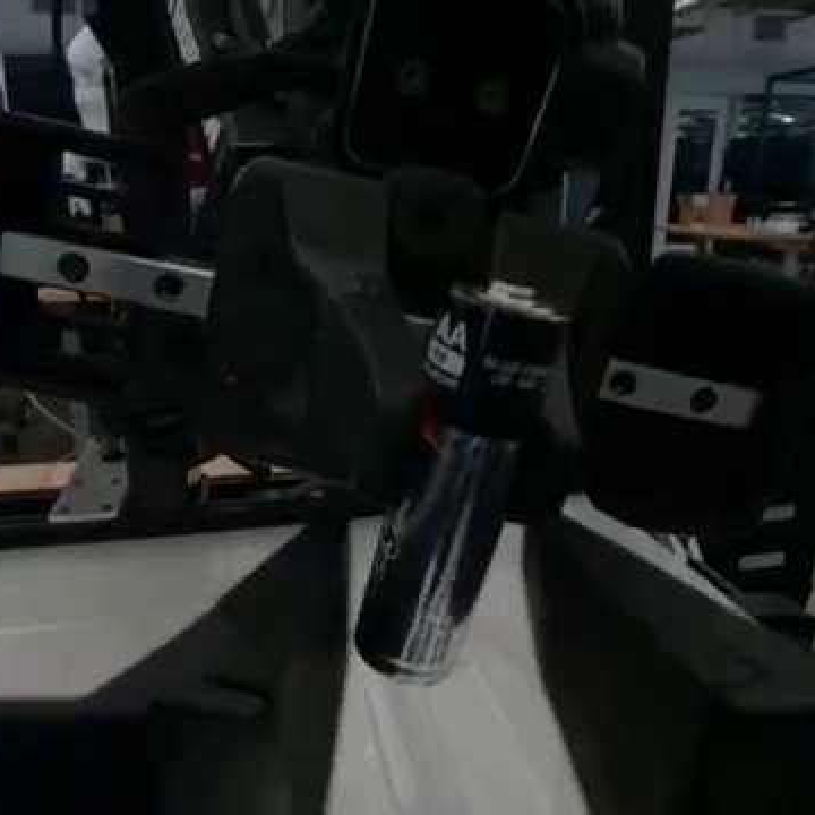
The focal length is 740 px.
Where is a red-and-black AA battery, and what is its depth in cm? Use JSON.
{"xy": [496, 336], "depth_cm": 8.5}
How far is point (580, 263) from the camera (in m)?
0.150
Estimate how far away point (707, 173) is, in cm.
481.4
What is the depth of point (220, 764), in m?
0.046
